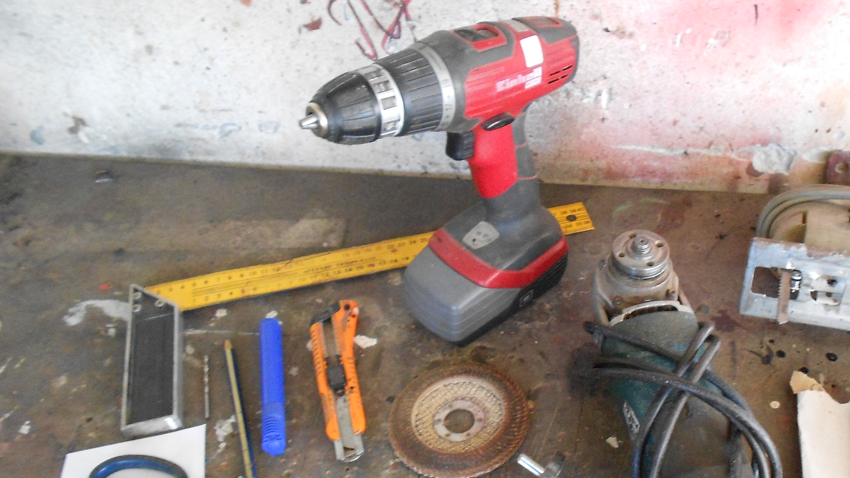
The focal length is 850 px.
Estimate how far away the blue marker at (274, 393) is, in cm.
65.4
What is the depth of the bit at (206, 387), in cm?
66.0
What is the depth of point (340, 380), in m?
0.649
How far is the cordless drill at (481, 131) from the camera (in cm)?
63.0
